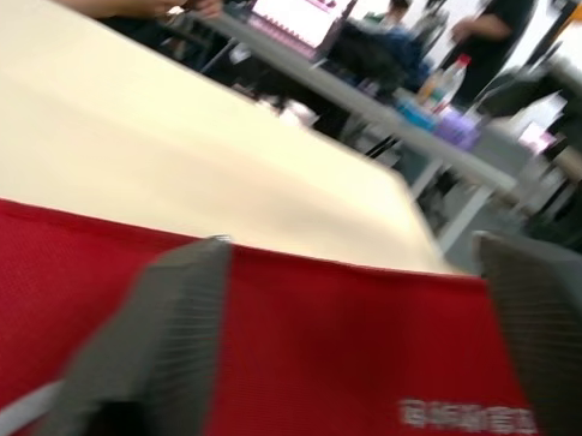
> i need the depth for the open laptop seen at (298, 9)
Estimated at 1.263 m.
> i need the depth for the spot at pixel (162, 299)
Estimated at 0.074 m.
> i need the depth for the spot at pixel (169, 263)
Estimated at 0.085 m.
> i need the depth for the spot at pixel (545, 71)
Estimated at 0.256 m.
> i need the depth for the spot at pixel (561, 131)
Estimated at 0.252 m.
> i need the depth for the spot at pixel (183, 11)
Estimated at 0.918 m.
